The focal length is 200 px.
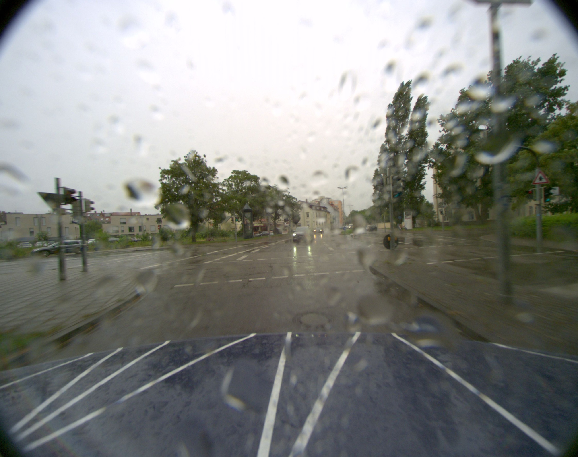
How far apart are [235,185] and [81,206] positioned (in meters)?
26.0

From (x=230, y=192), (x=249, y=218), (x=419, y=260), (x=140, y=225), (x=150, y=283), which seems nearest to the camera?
(x=150, y=283)

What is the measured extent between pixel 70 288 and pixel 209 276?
13.5 ft

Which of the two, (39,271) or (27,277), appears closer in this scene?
(27,277)

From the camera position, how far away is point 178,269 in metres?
9.30

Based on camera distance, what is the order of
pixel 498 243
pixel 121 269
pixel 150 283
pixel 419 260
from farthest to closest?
pixel 121 269
pixel 419 260
pixel 150 283
pixel 498 243

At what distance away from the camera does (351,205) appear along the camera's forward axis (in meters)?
70.8

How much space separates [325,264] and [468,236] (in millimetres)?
55927

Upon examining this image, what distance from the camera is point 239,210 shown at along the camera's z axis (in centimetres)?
3017

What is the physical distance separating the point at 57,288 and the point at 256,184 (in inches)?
1144

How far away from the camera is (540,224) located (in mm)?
12474

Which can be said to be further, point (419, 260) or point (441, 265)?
point (419, 260)

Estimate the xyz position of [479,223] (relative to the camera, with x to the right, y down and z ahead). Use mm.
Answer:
(35341, -1381, 37861)

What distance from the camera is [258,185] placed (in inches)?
1322

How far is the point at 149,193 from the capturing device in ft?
83.7

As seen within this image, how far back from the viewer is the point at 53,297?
5.37 m

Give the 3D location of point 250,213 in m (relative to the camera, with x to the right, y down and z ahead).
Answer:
(-5.84, -2.46, 29.80)

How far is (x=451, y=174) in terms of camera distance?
36625mm

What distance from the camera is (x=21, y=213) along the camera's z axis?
55.5 metres

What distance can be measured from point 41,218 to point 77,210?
78.7 metres

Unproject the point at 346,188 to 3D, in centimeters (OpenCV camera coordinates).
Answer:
(1070, -788, 3821)

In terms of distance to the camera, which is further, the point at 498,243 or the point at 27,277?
the point at 27,277

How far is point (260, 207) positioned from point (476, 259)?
26.7 metres
